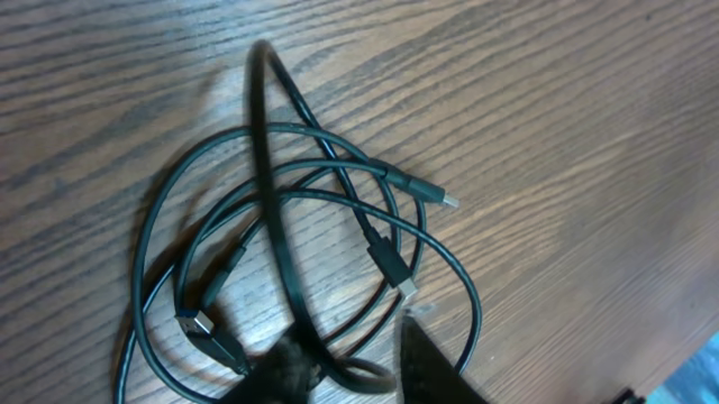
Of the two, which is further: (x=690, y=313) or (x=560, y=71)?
(x=690, y=313)

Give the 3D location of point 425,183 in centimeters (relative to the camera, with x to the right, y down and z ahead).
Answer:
(3.4, -1.0, 19.5)

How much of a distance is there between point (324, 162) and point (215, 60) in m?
0.062

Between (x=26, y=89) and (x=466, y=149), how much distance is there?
20.0 cm

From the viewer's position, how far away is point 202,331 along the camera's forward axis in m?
0.158

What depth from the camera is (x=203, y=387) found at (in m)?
0.187

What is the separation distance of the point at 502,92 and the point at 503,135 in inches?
1.04

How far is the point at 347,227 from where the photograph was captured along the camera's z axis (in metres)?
0.196

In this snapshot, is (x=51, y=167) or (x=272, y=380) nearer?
(x=272, y=380)

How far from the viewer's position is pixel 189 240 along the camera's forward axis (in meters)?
0.161

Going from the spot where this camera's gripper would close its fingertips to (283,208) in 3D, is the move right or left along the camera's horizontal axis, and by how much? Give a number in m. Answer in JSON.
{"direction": "left", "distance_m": 0.036}

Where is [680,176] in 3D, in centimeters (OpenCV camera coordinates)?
(30.8, -2.5, 34.9)

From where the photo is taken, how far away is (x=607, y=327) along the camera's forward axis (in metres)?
0.381

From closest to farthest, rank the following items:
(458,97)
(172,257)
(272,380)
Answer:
1. (272,380)
2. (172,257)
3. (458,97)

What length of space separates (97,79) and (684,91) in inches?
16.20

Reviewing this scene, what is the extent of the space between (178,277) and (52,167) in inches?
2.44

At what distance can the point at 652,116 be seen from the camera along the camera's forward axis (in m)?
0.295

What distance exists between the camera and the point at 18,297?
0.139 m

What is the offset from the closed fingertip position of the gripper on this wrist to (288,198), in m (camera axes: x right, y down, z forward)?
(-0.033, -0.036, 0.077)

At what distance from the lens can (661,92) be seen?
291mm

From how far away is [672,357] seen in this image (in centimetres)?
50.6

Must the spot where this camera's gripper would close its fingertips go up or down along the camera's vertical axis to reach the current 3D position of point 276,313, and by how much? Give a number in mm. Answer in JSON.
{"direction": "down", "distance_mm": 25}

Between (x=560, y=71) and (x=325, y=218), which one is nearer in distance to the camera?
(x=325, y=218)

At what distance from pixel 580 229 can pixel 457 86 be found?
183 mm

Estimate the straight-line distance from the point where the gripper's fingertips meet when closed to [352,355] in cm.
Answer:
14.3

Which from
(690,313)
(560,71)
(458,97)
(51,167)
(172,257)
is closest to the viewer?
(51,167)

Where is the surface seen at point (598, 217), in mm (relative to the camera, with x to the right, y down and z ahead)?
(200, 12, 306)
